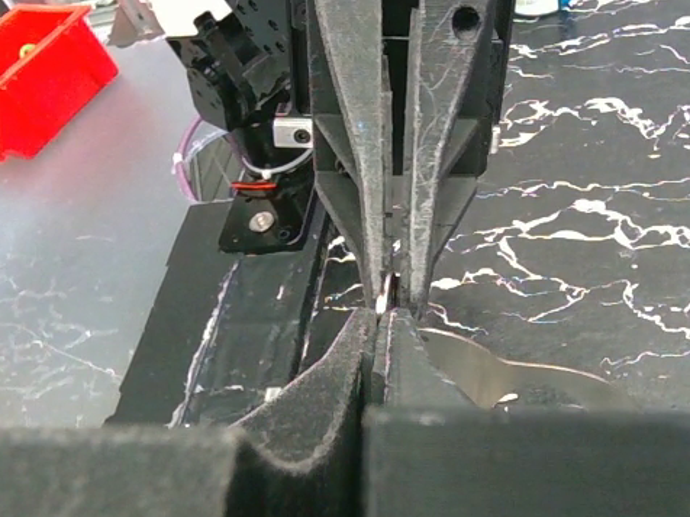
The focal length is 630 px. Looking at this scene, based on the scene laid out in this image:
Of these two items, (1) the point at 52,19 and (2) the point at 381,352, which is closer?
(2) the point at 381,352

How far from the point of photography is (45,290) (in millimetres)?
533

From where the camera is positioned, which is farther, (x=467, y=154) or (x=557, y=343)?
(x=557, y=343)

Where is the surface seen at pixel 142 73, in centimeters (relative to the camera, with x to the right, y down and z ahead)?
(-22.2, -20.6, 72.0)

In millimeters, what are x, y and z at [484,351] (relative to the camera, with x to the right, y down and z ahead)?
(84, 55, 370)

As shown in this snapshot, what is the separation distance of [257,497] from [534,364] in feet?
1.105

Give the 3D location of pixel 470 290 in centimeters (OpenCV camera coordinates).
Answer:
(8.2, 2.1, 40.0)

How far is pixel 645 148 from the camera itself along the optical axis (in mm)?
427

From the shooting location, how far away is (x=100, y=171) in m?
0.621

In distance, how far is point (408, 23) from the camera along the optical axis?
18.2cm

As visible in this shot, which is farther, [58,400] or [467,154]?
[58,400]

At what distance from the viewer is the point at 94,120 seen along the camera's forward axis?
0.686m

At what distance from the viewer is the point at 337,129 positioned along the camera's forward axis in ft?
0.637

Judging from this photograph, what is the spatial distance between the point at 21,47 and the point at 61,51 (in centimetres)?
11.0

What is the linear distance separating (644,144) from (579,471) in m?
0.457

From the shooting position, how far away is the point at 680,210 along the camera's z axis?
0.386 m

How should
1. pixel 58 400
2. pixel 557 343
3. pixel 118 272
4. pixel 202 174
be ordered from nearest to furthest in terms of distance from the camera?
pixel 557 343, pixel 58 400, pixel 118 272, pixel 202 174

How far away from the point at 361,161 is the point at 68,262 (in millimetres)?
448

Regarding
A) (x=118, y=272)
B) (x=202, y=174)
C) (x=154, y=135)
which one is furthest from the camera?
(x=154, y=135)

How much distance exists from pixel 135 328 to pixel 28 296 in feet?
0.402

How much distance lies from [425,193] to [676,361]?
244mm

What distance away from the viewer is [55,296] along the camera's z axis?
52.4cm

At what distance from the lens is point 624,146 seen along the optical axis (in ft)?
1.425
